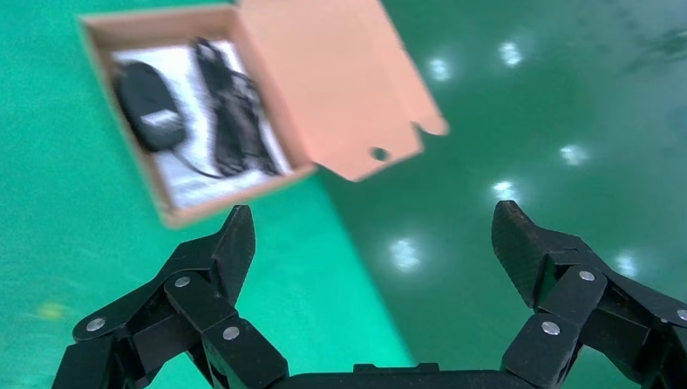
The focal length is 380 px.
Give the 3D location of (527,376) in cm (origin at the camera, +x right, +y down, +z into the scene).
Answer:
(3.3, 3.3, 6.8)

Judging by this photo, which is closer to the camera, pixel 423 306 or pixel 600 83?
pixel 423 306

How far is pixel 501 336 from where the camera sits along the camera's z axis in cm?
59.5

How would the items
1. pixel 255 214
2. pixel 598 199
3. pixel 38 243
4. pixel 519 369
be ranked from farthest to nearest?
pixel 598 199 > pixel 255 214 > pixel 38 243 > pixel 519 369

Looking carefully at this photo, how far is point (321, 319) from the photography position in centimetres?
47.0

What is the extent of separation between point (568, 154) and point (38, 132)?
0.950 meters

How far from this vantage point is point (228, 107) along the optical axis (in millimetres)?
492

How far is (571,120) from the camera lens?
0.905m

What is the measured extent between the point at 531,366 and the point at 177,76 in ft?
1.668

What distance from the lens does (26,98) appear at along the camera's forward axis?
0.404 metres

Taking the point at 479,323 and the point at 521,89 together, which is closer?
the point at 479,323

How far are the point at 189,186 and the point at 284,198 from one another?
117mm

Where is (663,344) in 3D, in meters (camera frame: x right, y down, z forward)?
(0.072, 0.034, 0.084)

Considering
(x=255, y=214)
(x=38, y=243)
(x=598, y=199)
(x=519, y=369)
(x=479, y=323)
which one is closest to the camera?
(x=519, y=369)

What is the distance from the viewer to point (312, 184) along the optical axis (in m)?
0.528

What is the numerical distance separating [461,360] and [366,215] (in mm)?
250

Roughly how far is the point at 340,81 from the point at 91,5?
320mm

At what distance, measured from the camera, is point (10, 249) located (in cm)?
35.7

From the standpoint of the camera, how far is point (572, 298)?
3.50 inches

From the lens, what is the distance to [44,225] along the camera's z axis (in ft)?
1.228

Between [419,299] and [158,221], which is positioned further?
[419,299]

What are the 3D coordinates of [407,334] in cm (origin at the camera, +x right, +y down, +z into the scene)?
(8.8, 19.2, 51.9)

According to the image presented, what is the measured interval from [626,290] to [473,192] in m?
0.602
